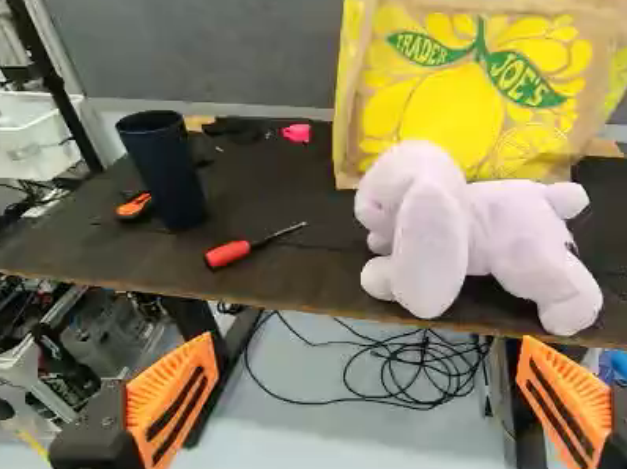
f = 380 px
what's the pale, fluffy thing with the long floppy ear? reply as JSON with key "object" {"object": "plush toy"}
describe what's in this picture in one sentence A dark tabletop holds a stuffed animal, a Trader Joe's lemon-print bag, a screwdriver and a dark cup, with orange gripper fingers in the foreground and a tangled black cable below.
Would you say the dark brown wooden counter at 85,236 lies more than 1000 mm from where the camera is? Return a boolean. false
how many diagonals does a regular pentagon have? A regular pentagon has five diagonals.
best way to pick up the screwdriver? Grip it by the handle
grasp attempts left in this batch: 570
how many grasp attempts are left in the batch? There are 570 grasp attempts left in the batch.
